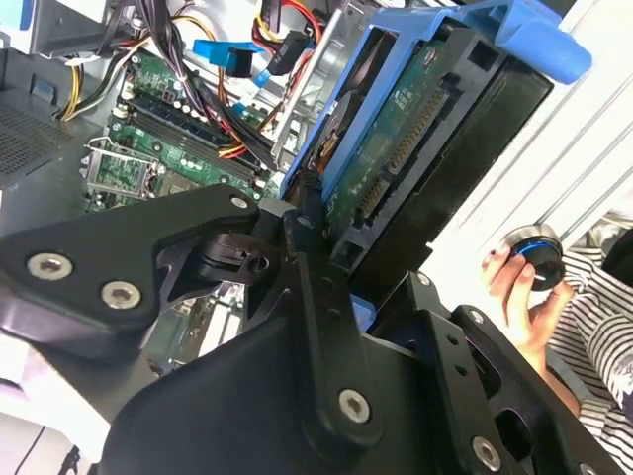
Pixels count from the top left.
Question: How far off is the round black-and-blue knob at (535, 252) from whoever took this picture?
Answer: 17.3 inches.

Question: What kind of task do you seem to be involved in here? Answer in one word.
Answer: Disassembly

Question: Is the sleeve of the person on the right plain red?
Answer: No, the sleeve has black and white stripes.

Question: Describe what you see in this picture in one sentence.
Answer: A black gripper reaches toward a blue-framed part with a green circuit board, in front of an open computer case with cables and a motherboard, while a person in a striped top holds a round black-and-blue object at the right.

